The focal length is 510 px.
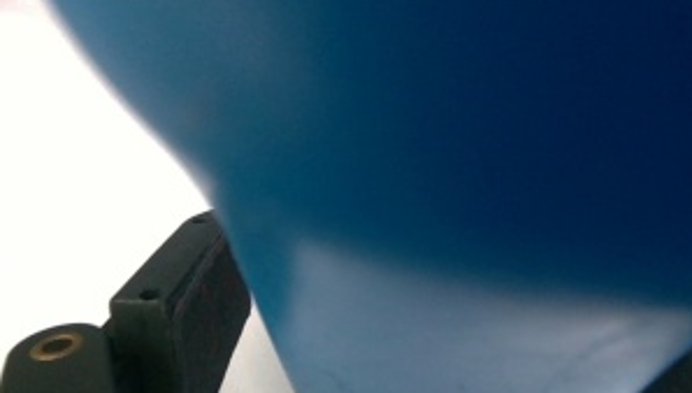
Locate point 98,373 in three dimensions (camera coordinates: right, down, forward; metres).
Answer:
(-0.029, 0.021, 0.059)

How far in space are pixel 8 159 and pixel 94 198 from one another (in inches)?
1.93

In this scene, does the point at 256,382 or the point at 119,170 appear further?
the point at 119,170

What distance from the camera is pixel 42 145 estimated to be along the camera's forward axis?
0.225 meters

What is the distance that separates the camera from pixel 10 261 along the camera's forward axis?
7.57 inches

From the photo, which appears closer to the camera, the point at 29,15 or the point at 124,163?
the point at 124,163

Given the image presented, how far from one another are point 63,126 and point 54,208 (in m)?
0.045

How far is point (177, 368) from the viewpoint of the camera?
0.069 meters

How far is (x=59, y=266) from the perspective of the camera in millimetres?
190

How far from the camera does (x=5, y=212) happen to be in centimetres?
20.5

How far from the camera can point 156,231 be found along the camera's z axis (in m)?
0.196

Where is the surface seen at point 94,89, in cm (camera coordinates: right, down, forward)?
(-11.9, -5.0, 24.3)

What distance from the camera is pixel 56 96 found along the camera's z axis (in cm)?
24.2

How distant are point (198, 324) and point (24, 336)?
0.136 meters

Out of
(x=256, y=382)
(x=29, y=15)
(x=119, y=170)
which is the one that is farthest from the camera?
(x=29, y=15)

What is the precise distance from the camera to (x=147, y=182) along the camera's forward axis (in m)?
0.210

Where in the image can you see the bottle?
(521, 105)

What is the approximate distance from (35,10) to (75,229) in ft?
0.508
